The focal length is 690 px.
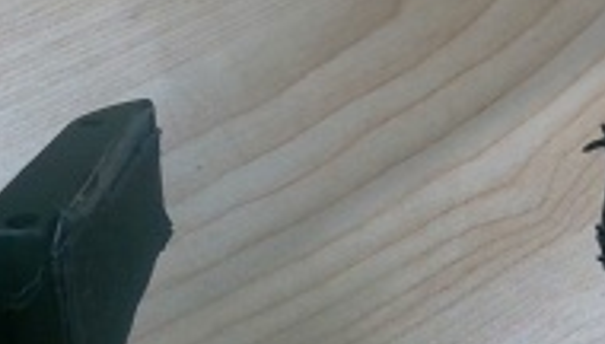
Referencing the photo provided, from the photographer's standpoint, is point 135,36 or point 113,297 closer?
point 113,297

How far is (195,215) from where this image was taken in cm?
16.2

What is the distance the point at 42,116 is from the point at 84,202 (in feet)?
0.311

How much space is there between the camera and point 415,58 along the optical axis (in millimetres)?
180

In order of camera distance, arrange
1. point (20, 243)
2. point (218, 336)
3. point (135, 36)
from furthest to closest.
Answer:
point (135, 36), point (218, 336), point (20, 243)

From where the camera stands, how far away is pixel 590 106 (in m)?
0.179

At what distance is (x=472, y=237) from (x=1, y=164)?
11.2 centimetres

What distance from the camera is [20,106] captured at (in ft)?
0.550

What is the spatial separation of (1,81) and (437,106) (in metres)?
0.107

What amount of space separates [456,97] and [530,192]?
0.031 m

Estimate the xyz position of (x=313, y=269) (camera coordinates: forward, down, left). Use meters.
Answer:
(0.160, 0.022, -0.003)

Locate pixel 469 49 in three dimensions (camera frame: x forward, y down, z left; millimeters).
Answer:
(182, -33, -45)

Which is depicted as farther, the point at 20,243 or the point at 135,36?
the point at 135,36

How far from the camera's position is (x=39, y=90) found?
169mm

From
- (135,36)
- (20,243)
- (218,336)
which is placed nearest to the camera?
(20,243)

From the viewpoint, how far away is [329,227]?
6.43 inches

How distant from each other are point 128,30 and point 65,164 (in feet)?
0.311

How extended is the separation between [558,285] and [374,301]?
0.045 meters

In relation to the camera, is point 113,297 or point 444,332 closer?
point 113,297

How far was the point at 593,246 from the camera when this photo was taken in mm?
167

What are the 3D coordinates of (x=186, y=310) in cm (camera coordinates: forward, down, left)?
(15.5, 3.1, 2.5)

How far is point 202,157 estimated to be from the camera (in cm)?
16.7

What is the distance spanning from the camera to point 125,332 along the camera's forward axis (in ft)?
0.310
